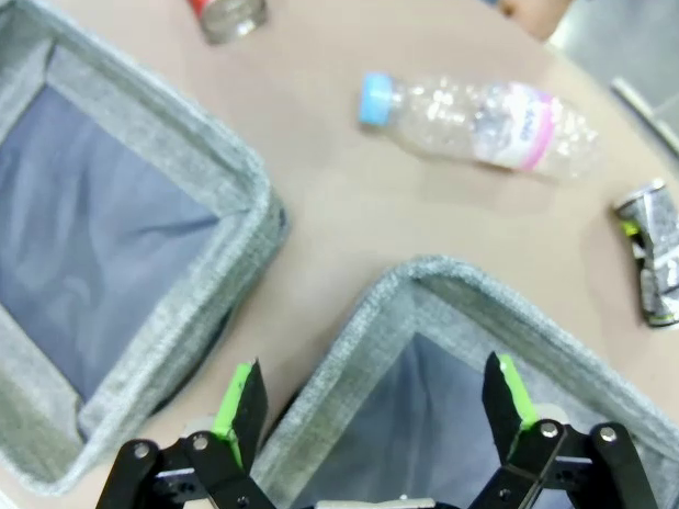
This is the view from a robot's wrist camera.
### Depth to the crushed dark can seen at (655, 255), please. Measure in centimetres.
The crushed dark can seen at (655, 255) sits about 22.8 cm away.

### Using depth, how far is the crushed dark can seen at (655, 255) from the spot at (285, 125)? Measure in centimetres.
They're about 28.1 cm apart.

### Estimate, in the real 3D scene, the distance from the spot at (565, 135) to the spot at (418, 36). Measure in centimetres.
Approximately 13.7 cm.

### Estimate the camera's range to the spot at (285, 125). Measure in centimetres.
The camera is 26.1 cm from the spot at (285, 125).

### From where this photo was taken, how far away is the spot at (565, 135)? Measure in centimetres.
Roughly 22.7 cm from the viewpoint.

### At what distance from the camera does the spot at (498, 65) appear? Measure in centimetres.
Close to 28.4 cm.

